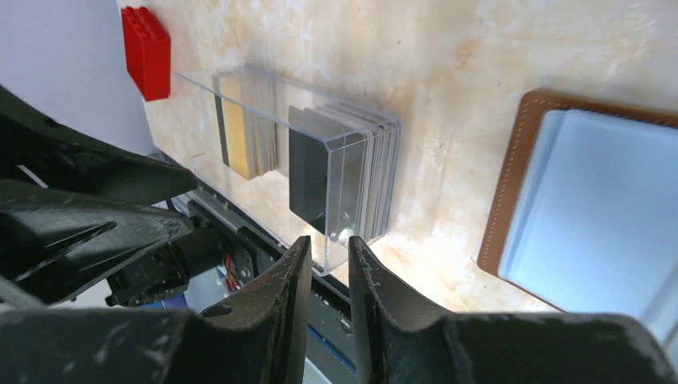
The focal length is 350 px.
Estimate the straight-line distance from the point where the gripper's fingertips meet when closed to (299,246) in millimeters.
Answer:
25

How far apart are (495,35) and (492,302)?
0.491 feet

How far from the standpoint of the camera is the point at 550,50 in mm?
145

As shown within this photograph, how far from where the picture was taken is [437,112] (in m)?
0.194

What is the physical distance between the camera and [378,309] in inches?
2.95

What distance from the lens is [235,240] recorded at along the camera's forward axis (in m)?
0.464

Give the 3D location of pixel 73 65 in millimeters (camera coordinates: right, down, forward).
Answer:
(-439, -213, 563)

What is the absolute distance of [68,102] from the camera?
0.577 m

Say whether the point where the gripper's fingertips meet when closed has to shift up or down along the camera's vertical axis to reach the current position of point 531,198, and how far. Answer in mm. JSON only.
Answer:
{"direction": "up", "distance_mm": 18}

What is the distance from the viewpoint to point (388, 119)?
0.713 ft

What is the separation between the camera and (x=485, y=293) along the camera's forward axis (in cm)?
21.1

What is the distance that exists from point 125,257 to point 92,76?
0.562m

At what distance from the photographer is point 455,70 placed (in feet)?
0.585

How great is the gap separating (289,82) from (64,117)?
0.523m

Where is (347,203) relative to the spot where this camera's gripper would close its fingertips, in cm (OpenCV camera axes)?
(0.9, -1.5, 5.8)

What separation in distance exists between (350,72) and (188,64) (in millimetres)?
273

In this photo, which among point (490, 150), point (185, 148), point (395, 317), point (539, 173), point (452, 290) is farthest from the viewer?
point (185, 148)

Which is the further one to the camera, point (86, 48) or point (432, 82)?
point (86, 48)

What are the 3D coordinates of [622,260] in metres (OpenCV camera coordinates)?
(0.119, 0.028, 0.143)

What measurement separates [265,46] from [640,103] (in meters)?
0.255

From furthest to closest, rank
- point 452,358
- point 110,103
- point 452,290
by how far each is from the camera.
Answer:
point 110,103, point 452,290, point 452,358

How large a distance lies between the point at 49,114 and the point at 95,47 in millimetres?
134

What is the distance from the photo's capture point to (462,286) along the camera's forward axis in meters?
0.222

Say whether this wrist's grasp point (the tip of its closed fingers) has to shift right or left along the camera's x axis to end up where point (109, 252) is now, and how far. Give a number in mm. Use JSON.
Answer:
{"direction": "left", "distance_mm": 115}

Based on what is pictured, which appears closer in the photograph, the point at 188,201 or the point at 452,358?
the point at 452,358

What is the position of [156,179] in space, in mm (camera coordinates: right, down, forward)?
(-111, -9, 208)

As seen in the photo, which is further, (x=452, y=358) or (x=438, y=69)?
(x=438, y=69)
